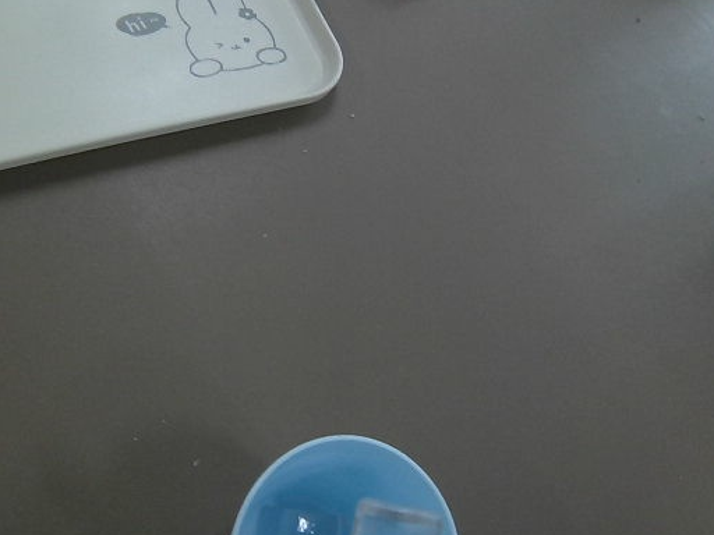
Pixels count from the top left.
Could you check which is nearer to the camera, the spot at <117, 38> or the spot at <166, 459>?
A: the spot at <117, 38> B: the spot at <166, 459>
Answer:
B
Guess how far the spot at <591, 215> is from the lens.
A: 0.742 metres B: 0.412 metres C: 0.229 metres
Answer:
B
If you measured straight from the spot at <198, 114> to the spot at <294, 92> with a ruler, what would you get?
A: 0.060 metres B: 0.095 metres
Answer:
A
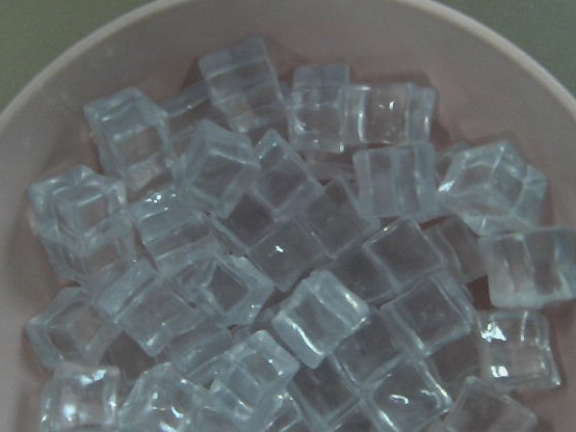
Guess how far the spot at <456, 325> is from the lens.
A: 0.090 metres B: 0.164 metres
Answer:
B
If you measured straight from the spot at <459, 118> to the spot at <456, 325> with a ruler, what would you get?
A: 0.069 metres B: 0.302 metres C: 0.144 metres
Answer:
A
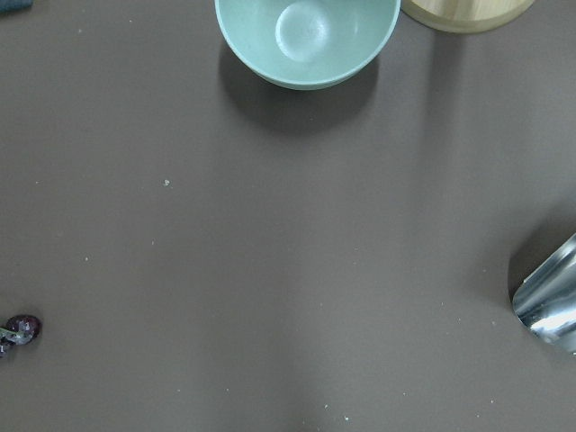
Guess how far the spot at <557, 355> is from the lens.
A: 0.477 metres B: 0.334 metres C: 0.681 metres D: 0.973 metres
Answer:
B
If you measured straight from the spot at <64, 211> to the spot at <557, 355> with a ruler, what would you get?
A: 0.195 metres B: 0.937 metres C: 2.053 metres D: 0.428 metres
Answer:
D
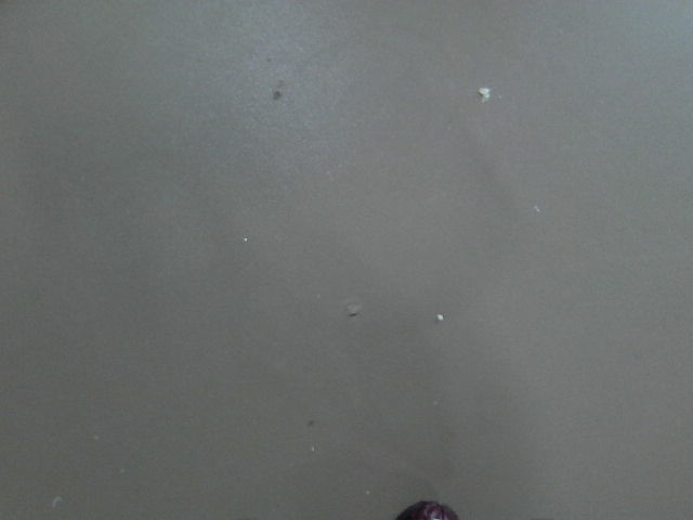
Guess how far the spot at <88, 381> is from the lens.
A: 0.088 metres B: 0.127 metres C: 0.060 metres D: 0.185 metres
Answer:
D
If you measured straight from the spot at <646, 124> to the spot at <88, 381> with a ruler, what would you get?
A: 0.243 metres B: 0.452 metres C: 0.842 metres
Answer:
A
